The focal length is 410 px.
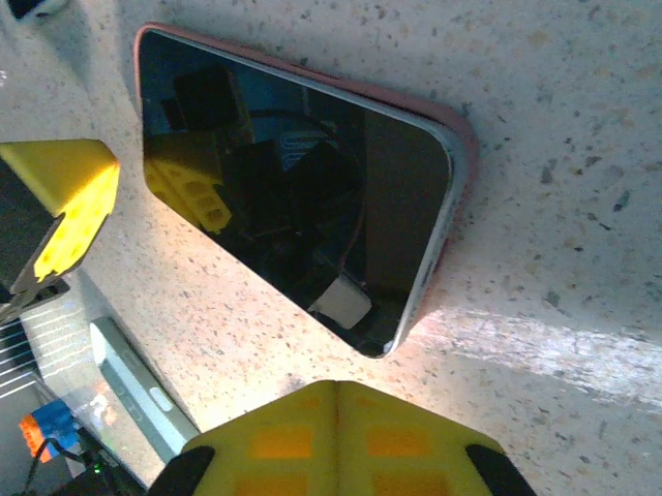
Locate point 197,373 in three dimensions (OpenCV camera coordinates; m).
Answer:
(-0.085, 0.077, 0.254)

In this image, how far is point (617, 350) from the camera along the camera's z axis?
0.097 metres

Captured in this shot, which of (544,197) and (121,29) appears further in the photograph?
(121,29)

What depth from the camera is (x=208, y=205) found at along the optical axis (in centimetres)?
16.4

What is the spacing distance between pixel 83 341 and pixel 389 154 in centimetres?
42.4

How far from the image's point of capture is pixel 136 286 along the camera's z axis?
27.5 centimetres

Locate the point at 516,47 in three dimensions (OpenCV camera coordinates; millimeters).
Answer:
(42, -46, 91)

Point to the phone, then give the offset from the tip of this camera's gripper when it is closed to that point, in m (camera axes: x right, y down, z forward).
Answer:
[290,196], offset (-0.015, -0.053, 0.040)

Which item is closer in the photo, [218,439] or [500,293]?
[218,439]

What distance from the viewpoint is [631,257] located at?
0.089m

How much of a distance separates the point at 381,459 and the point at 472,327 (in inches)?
2.70

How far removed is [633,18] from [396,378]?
0.119 meters

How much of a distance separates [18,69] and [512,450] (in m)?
0.385

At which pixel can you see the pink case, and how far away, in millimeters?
(440, 112), 101 millimeters

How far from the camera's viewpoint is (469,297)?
0.385 feet

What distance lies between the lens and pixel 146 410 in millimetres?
339

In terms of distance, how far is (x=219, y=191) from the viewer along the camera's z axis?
15.7cm

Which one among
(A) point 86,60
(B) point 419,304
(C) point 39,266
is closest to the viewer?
(B) point 419,304

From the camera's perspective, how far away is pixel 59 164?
0.168 meters
